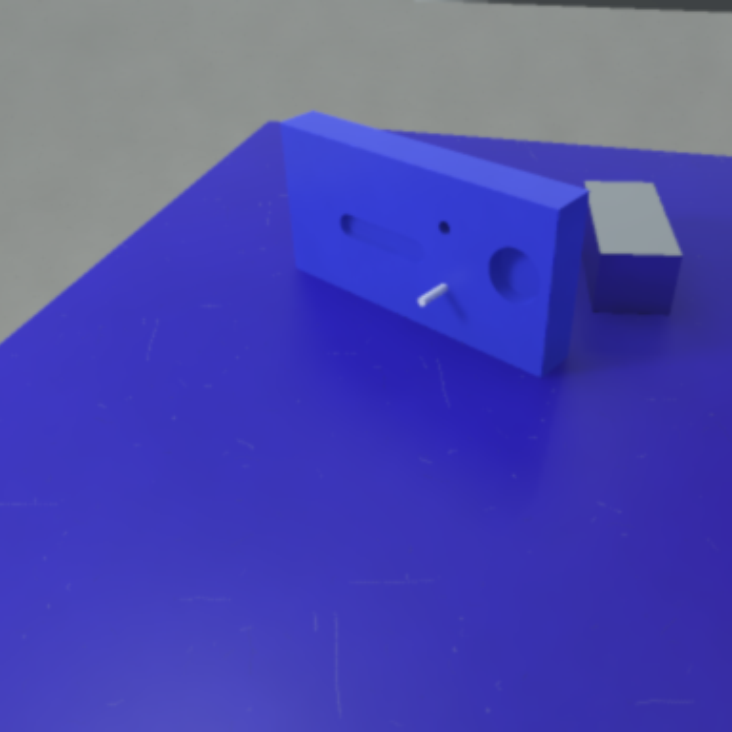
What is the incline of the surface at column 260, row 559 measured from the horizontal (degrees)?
0 deg.
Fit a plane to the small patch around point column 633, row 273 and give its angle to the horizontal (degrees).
90 deg.
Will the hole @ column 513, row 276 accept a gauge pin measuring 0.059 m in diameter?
No.
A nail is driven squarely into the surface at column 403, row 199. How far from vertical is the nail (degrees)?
90 deg.
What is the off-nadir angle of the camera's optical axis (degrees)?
54 deg.
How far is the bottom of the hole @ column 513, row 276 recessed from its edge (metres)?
0.010 m.
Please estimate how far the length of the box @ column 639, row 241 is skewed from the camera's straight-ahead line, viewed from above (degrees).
10 deg.
